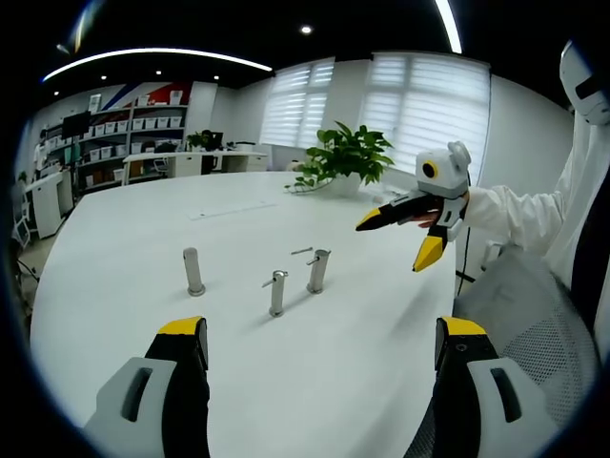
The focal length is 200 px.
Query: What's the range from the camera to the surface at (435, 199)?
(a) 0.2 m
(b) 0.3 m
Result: b
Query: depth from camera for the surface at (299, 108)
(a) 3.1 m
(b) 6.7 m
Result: a
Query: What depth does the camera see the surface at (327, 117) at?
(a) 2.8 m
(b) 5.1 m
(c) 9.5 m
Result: a
